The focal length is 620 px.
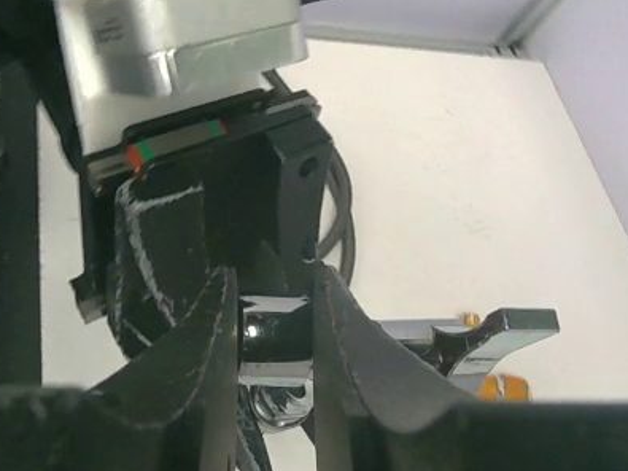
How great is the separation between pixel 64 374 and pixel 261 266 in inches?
13.59

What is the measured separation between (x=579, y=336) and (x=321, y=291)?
2.160 ft

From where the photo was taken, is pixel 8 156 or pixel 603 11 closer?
pixel 8 156

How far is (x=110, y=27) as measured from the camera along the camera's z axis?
0.14 meters

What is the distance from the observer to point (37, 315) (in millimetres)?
505

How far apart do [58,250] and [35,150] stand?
10.7cm

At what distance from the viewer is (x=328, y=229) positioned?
643 mm

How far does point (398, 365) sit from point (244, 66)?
0.257ft

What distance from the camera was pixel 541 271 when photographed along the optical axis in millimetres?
727

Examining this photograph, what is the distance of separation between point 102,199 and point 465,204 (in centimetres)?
60.2

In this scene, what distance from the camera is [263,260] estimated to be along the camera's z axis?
0.705 feet

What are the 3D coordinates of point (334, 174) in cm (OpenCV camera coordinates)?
(2.1, -6.6, 66.6)

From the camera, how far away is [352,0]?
32.36 inches

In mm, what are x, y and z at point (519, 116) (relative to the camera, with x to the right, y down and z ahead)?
(276, -160, 842)

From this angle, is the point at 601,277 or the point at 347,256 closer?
the point at 347,256

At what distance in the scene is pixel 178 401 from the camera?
2.86 inches

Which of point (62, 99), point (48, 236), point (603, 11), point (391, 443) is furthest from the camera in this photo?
point (603, 11)

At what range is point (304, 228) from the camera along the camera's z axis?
0.682 ft

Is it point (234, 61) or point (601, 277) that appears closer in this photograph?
point (234, 61)

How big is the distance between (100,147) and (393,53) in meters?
0.69

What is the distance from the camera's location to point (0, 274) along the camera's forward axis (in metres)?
0.51

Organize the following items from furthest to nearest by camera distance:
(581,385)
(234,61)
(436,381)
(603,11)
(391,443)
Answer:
(603,11), (581,385), (234,61), (436,381), (391,443)

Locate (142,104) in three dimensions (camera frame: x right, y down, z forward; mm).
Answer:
(-48, -37, 171)
